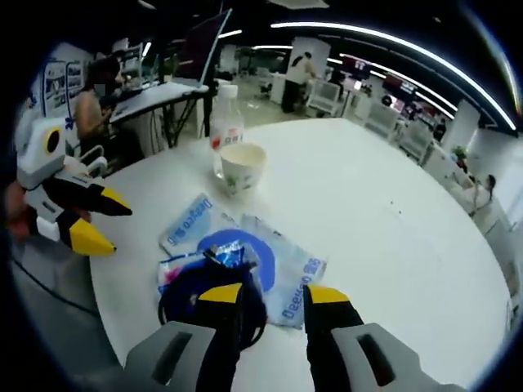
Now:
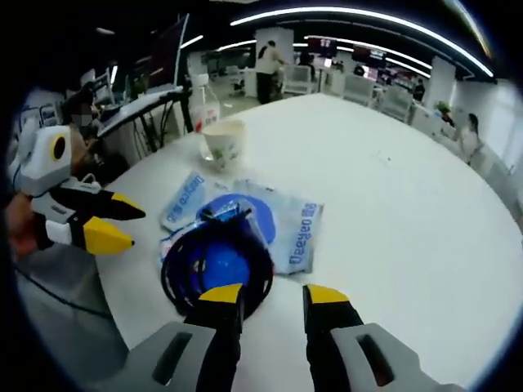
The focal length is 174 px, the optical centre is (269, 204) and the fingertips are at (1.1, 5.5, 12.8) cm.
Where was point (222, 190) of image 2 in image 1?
[229, 223]
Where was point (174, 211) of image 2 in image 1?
[176, 233]
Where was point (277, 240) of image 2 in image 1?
[275, 289]
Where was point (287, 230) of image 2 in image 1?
[286, 281]
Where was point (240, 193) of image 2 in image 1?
[247, 231]
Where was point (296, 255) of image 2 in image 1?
[290, 310]
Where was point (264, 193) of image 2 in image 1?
[271, 236]
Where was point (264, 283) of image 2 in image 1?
[255, 329]
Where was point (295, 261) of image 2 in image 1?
[288, 316]
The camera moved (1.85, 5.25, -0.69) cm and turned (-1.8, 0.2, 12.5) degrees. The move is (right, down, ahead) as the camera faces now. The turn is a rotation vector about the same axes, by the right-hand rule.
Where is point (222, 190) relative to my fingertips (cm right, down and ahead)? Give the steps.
Match in image 1: (229, 223)
Lens distortion: small
Corrected for the turn = (229, 223) rotated by (1.8, -0.2, -12.5) degrees = (233, 226)
Disparity in y = 226 - 190 = 36 px
Pixels from centre = 226 - 204 = 22 px
Depth = (focal length * move down - pixels from centre * move ahead) / disparity = (174 * 5.25 - 22 * (-0.69)) / 36 = (913.5 - (-15.18)) / 36 = 928.68 / 36 = 25.8 cm
Right of the camera = (x - centre x) * depth / focal length = (222 - 269) * 25.8 / 174 = -7.0 cm
Down from the camera = (y - centre y) * depth / focal length = (190 - 204) * 25.8 / 174 = -2.1 cm
Offset = (right, down, depth) - fingertips = (-7.0, -2.1, 25.8) - (1.1, 5.5, 12.8) = (-8.1, -7.6, 13.0) cm
If I closed now, would that point be between the fingertips? no
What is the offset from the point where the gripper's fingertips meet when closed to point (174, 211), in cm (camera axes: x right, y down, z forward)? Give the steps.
Match in image 1: (176, 233)
Lens distortion: too large to triangulate
Depth by eye ≈ 22.7 cm
Right of the camera ≈ -13.9 cm
Down from the camera ≈ 1.0 cm
Offset = (right, down, depth) - fingertips = (-13.9, 1.0, 22.7) - (1.1, 5.5, 12.8) = (-15.0, -4.5, 9.9) cm
If I closed now, would that point be between the fingertips? no
